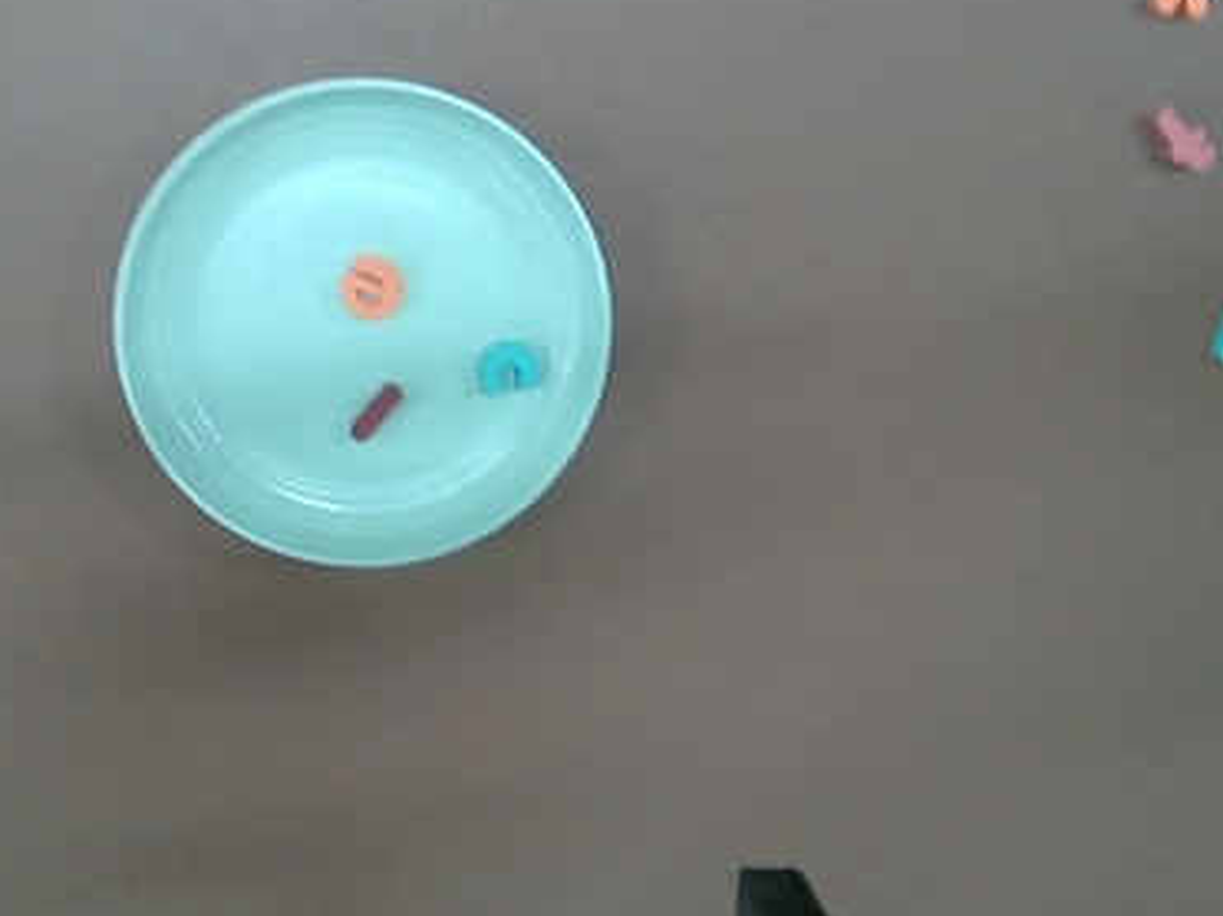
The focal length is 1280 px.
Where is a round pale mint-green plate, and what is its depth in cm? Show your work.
Pixel: (248, 364)
Edge pixels: (117, 322), (611, 322)
Apparent size = 611 - 117 = 494 px
Real size ~ 19.8 cm
Depth = focal length * real size / apparent size = 1280 * 19.8 / 494 = 51.3 cm
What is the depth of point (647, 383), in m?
0.555
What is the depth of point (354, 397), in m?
0.539
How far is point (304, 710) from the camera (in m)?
0.573
